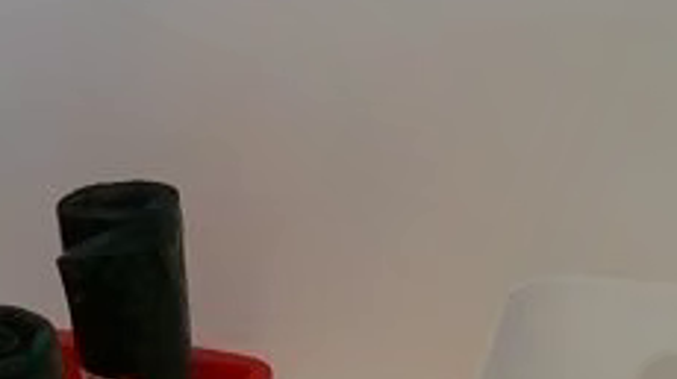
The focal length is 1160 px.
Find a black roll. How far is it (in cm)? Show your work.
Pixel: (122, 230)
Endpoints: (83, 376), (188, 368)
Size in pixels = sqrt((188 - 83)^2 + (376 - 368)^2) = 105 px
Real size ≈ 4.1 cm
Depth = focal length * real size / size in pixels = 1160 * 4.1 / 105 = 45.3 cm
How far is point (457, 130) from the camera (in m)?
0.545
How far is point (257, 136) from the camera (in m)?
0.576
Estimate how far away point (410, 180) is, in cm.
56.1
